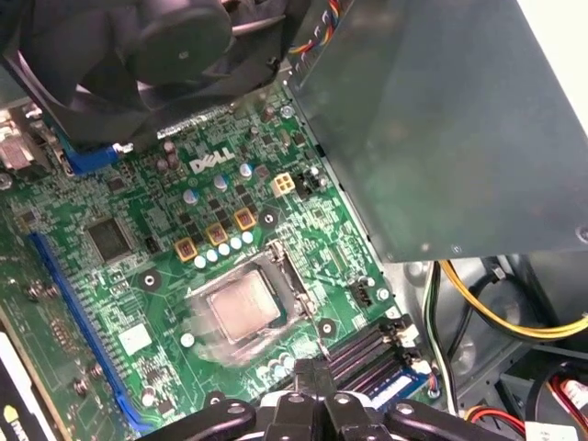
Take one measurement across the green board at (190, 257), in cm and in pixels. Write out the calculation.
True size: about 16.1 cm
Edge pixels: (86, 313), (334, 182)
Size in the image = sqrt((334 - 86)^2 + (313 - 182)^2) = 280 px
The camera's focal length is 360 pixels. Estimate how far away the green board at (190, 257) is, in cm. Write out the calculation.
Distance = focal length * true size / size in the image = 360 * 16.1 / 280 = 20.7 cm
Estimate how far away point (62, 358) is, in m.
0.139
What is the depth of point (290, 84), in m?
0.244
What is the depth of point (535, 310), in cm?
28.1
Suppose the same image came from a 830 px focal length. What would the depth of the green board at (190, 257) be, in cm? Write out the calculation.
Distance = focal length * true size / size in the image = 830 * 16.1 / 280 = 47.7 cm
